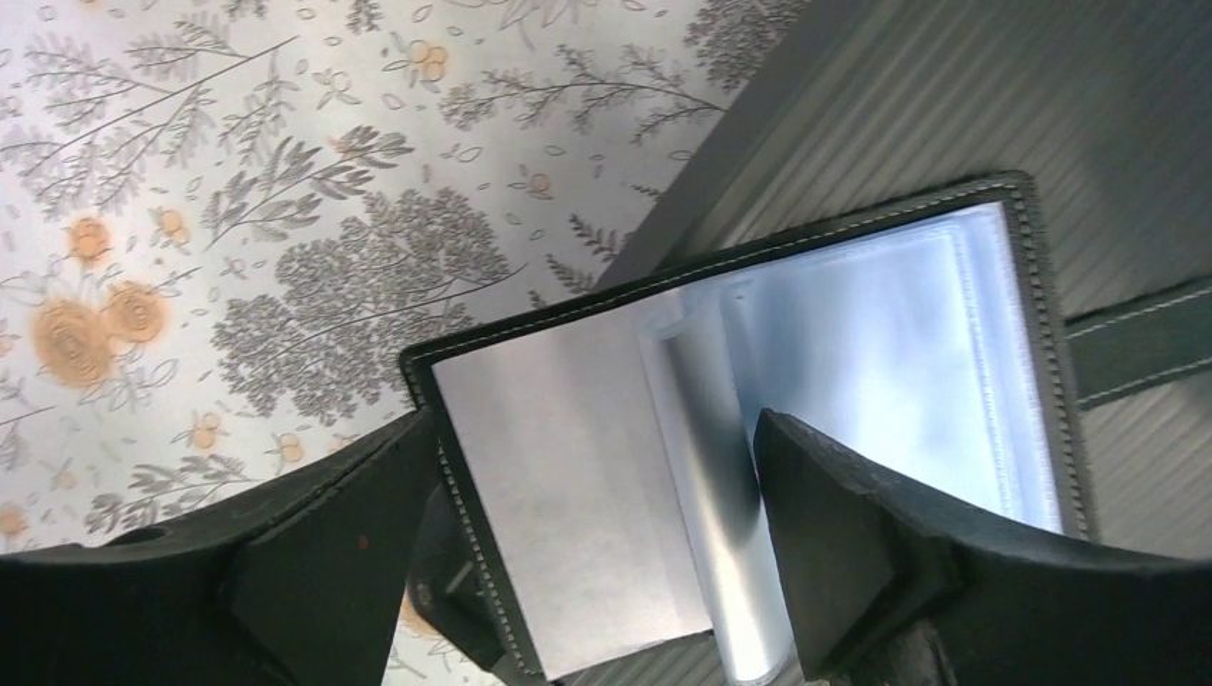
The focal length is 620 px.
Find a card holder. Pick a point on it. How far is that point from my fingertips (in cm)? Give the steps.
Where the fingertips would meet: pixel (600, 427), depth: about 14.9 cm
Card holder: pixel (869, 322), depth: about 14.4 cm
Ahead = object depth - fingertip depth = 14.4 - 14.9 = -0.5 cm
Right of the fingertips: about 6.3 cm
Down from the fingertips: about -2.5 cm
Distance = sqrt(ahead^2 + right^2 + down^2) = sqrt((-0.5)^2 + 6.3^2 + (-2.5)^2) = 6.8 cm
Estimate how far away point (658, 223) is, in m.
0.164
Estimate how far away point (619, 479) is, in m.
0.151
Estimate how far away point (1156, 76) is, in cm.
13.5
